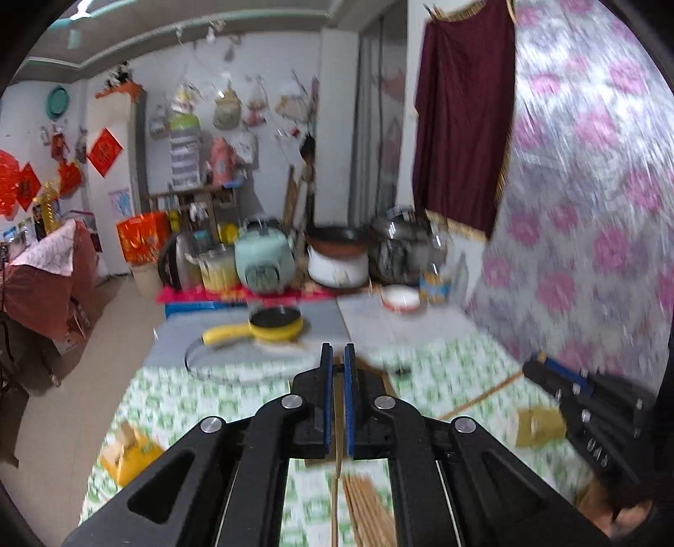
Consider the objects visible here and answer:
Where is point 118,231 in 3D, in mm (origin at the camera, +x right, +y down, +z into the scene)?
(-1649, -415, 1391)

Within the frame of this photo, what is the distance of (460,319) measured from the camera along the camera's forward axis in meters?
0.787

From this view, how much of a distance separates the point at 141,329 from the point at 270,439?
69.75 inches

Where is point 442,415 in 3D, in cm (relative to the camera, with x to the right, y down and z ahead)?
(20.8, 25.6, 44.1)

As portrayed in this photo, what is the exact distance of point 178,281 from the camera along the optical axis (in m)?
0.898

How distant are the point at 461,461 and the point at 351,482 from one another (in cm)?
37.4

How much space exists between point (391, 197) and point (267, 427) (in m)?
2.580

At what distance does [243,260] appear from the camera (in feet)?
2.756

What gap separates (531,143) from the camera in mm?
459

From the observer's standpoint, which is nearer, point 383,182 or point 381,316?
point 381,316

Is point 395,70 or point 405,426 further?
point 395,70

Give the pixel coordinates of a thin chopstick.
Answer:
[338, 440]

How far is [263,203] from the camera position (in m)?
2.281

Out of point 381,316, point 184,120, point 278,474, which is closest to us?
point 278,474

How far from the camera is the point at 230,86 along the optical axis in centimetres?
162.4

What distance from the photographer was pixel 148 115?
4.851ft

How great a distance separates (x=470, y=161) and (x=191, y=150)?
1.894m

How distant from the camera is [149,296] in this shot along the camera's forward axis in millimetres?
1582
